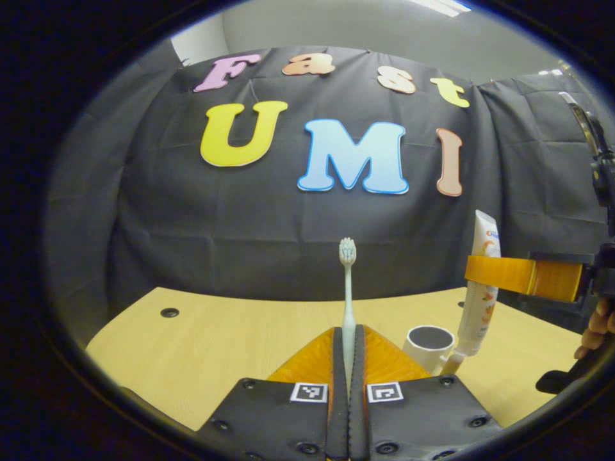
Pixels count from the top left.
lens-to-point column 304, row 259 distance: 753 millimeters
point column 295, row 197 camera distance: 750 millimeters
camera-to-point column 469, row 153 distance: 746 millimeters
